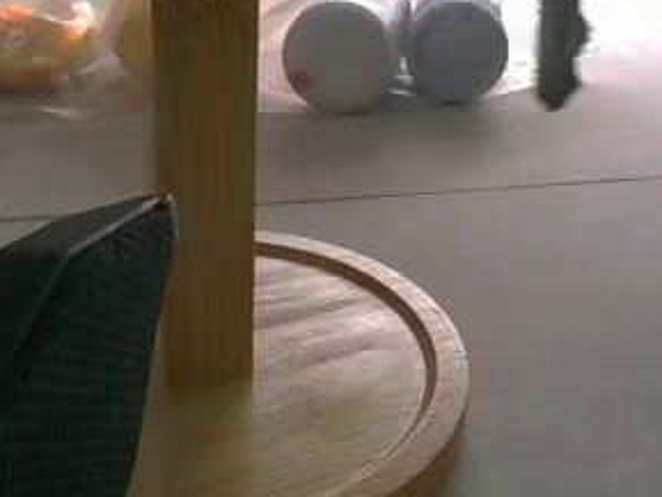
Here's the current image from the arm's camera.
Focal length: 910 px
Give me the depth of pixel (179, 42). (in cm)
about 17.5 centimetres
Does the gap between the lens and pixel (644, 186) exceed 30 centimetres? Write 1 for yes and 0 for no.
1
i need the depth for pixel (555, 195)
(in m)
about 0.348 metres
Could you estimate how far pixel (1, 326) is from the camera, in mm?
about 70 millimetres
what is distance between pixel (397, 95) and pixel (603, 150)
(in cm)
about 10.1 centimetres
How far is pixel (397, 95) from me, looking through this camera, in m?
about 0.431 metres
